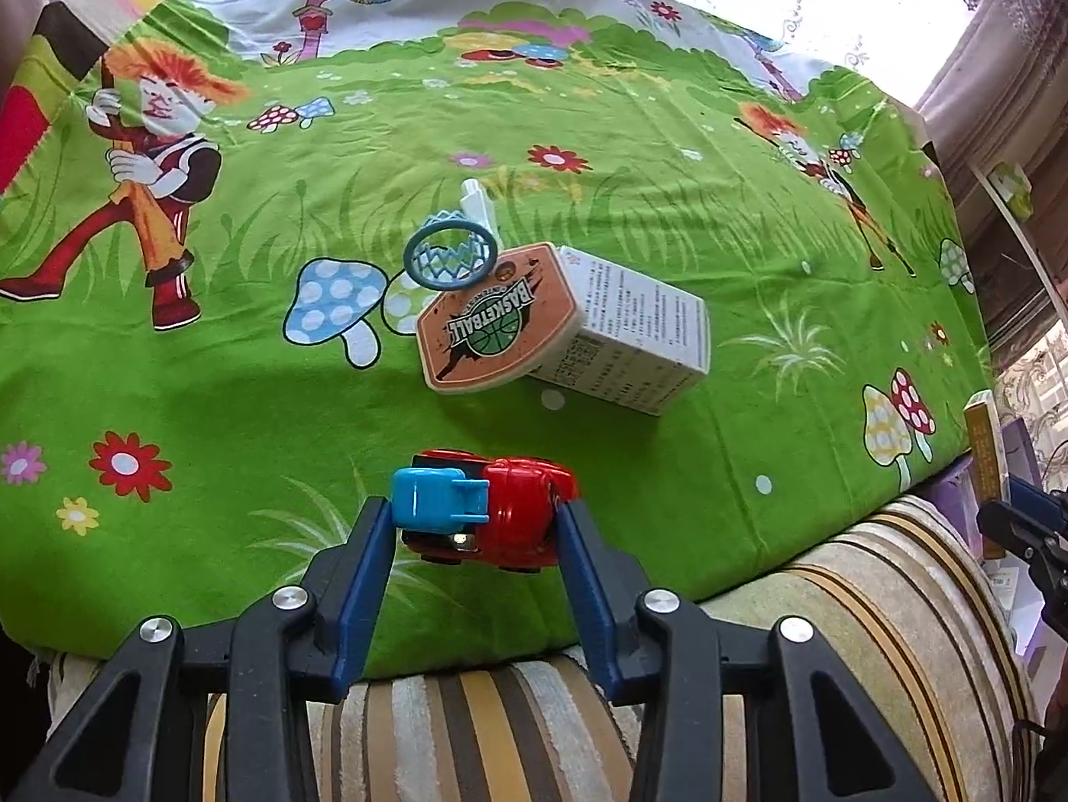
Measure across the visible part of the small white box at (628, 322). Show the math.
Real size ≈ 5.4 cm
Opposite edges: (605, 399), (644, 274)
Size in pixels = √((644 − 605)² + (399 − 274)²) = 131 px
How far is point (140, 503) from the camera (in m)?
0.145
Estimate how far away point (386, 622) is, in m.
0.148
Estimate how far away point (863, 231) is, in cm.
32.2
